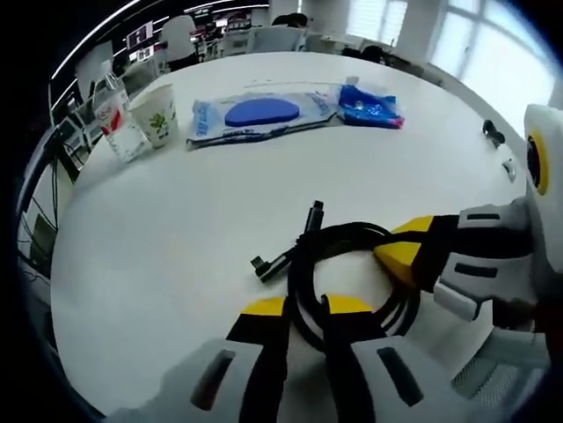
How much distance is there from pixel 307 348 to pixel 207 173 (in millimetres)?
194

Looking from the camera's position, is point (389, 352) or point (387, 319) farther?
point (387, 319)

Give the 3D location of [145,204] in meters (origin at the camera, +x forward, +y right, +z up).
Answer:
(0.158, -0.174, 0.015)

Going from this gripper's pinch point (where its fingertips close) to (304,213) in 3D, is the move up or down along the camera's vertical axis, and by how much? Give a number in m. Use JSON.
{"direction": "up", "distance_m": 0.054}

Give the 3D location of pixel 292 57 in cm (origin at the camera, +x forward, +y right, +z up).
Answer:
(55.2, -2.8, 64.7)

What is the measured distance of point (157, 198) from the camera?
16.2cm

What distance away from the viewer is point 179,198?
6.48 inches

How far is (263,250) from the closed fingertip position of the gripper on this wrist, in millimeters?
42

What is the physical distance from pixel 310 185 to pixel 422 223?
0.367 feet

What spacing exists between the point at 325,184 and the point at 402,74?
3.591 feet

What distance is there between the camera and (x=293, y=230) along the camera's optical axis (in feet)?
0.518

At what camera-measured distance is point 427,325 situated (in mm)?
118

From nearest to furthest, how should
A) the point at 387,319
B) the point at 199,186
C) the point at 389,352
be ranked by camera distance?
the point at 389,352
the point at 387,319
the point at 199,186

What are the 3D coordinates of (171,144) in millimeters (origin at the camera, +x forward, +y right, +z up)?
(211, -187, 106)

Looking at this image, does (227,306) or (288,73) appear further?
(288,73)

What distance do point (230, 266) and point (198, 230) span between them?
4.6 centimetres

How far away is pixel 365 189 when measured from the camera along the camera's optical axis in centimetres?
18.9

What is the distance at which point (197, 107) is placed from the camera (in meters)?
0.218

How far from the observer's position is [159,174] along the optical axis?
18.1 centimetres

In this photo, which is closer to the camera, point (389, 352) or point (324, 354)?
point (389, 352)

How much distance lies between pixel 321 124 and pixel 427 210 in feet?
0.611

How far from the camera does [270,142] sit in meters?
0.218

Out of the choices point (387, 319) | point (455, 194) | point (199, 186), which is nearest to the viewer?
point (387, 319)

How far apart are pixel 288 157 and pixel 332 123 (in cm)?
10.9

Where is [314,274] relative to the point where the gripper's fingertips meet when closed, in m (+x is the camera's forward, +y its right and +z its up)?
(0.015, 0.014, 0.006)

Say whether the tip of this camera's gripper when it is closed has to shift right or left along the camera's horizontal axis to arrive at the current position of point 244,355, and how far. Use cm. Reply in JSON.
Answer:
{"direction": "left", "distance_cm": 1.8}

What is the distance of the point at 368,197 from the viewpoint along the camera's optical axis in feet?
0.603
